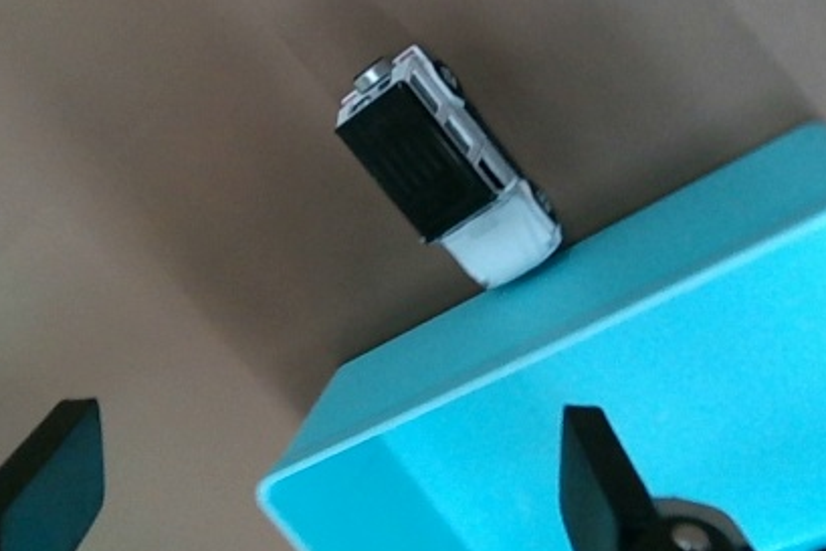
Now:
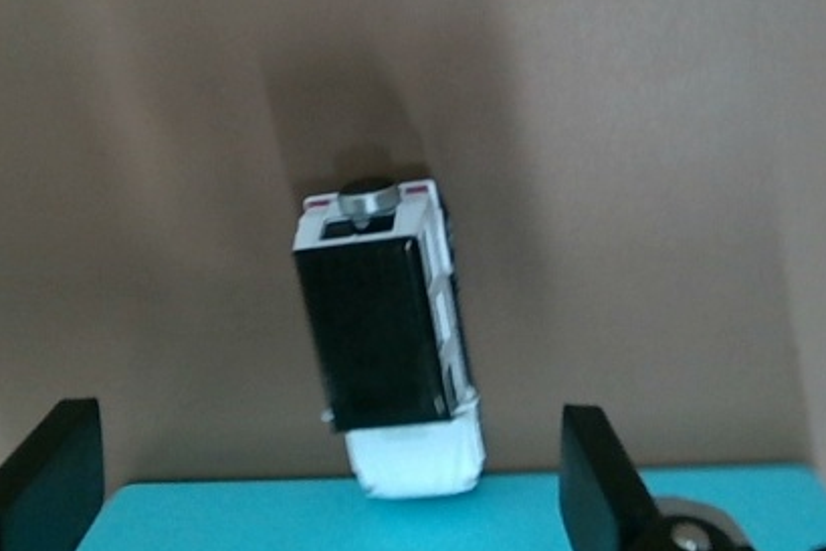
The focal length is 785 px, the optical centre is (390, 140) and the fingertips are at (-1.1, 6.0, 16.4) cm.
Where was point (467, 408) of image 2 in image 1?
[515, 188]
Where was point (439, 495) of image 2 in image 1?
[536, 265]
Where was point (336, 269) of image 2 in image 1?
[365, 128]
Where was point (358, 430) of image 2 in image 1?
[445, 237]
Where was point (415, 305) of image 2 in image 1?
[429, 128]
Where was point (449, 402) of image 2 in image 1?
[491, 186]
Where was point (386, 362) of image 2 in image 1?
[431, 176]
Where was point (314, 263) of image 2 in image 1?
[350, 131]
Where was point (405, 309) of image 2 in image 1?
[424, 134]
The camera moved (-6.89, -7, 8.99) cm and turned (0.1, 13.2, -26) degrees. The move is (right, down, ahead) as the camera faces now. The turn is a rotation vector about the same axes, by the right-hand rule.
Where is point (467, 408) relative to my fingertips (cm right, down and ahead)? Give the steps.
In image 1: (515, 188)
Lens distortion: small
Corrected for the turn = (515, 188) rotated by (-0.1, -13.2, 26) degrees = (305, 198)
Shift in y = 198 - 408 = -210 px
Pixels from centre = 198 - 140 = 58 px
Depth = (focal length × move down - pixels from centre × move ahead) / shift = (785 × (-7) - 58 × 8.99) / (-210) = (-5495 - 521.42) / (-210) = -6016.42 / (-210) = 28.6 cm
Right of the camera = (x - centre x) × depth / focal length = (467 - 390) × 28.6 / 785 = 2.8 cm
Down from the camera = (y - centre y) × depth / focal length = (408 - 140) × 28.6 / 785 = 9.8 cm
From the fingertips = (right, down, depth) - fingertips = (2.8, 9.8, 28.6) - (-1.1, 6.0, 16.4) = (3.9, 3.8, 12.2) cm
Between the fingers? no
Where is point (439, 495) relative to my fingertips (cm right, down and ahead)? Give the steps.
In image 1: (536, 265)
Lens distortion: small
Corrected for the turn = (536, 265) rotated by (-0.1, -13.2, 26) degrees = (290, 276)
Shift in y = 276 - 495 = -219 px
Pixels from centre = 276 - 140 = 136 px
Depth = (focal length × move down - pixels from centre × move ahead) / shift = (785 × (-7) - 136 × 8.99) / (-219) = (-5495 - 1222.64) / (-219) = -6717.64 / (-219) = 30.7 cm
Right of the camera = (x - centre x) × depth / focal length = (439 - 390) × 30.7 / 785 = 1.9 cm
Down from the camera = (y - centre y) × depth / focal length = (495 - 140) × 30.7 / 785 = 13.9 cm
From the fingertips = (right, down, depth) - fingertips = (1.9, 13.9, 30.7) - (-1.1, 6.0, 16.4) = (3.0, 7.9, 14.3) cm
Between the fingers? no
